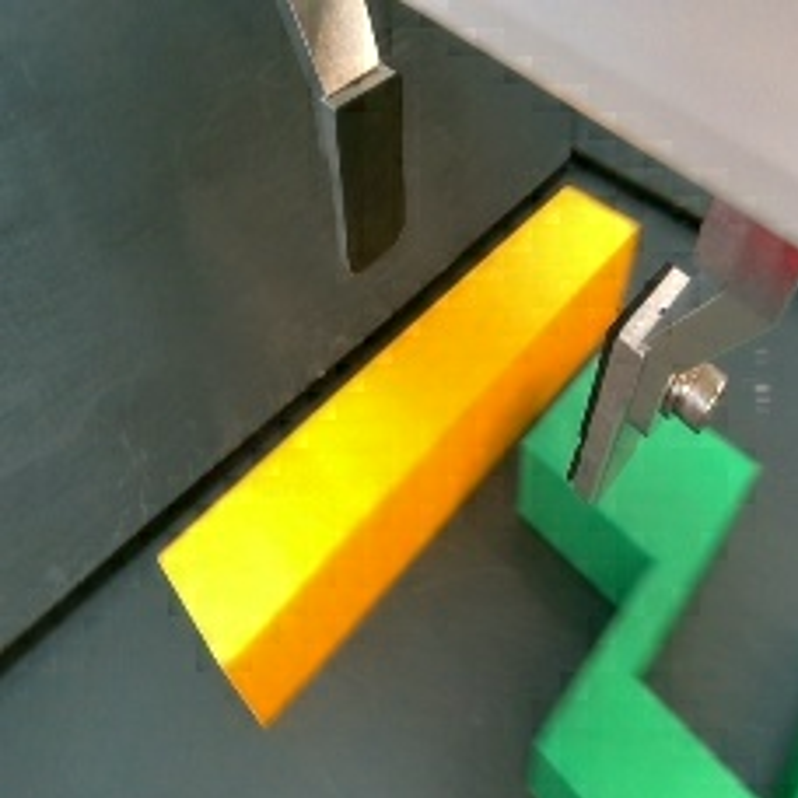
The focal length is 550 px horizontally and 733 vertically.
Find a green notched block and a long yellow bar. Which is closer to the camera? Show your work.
Green notched block: pixel (631, 785), depth ≈ 13.1 cm
Long yellow bar: pixel (281, 572), depth ≈ 15.6 cm
Comparison: 13.1 < 15.6
Answer: green notched block
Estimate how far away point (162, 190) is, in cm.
20.5
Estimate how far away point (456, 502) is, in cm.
20.7
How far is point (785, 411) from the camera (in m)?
0.224
